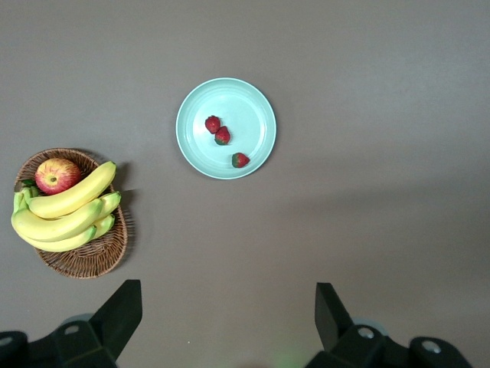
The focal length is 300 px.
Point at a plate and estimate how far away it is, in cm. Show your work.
Position in the image: (230, 99)
Endpoints: (226, 77), (226, 179)
Size in pixels = 179 - 77 = 102 px
Real size ≈ 19.8 cm
Distance from the camera = focal length · real size / size in pixels = 300 · 19.8 / 102 = 58.2 cm
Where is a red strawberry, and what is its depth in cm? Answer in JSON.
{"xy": [240, 160], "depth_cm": 59.4}
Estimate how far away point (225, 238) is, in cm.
64.9
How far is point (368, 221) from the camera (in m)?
0.647
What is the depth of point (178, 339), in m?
0.688
